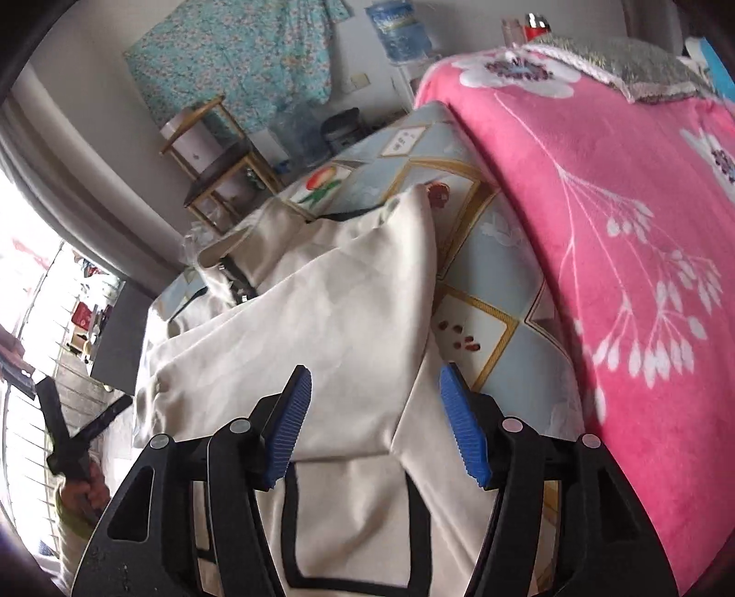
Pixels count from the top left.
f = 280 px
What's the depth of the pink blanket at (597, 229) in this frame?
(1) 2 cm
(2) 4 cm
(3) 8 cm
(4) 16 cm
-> 4
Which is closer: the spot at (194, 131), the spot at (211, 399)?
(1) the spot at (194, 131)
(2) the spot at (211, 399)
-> 2
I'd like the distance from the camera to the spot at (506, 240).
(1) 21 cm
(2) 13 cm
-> 1
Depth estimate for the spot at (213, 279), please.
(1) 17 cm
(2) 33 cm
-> 2
